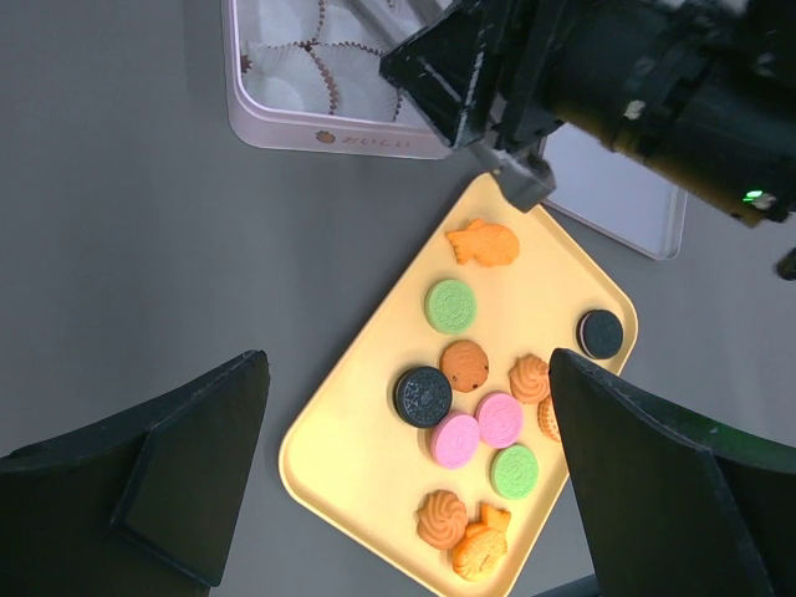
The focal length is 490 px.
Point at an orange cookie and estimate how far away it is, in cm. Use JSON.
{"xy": [529, 379], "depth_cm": 40.4}
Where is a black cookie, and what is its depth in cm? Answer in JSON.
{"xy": [424, 394], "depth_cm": 36.1}
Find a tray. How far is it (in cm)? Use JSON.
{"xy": [355, 465], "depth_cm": 34.7}
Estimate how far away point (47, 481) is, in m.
0.06
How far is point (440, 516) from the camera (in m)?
0.36
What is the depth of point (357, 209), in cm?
37.0
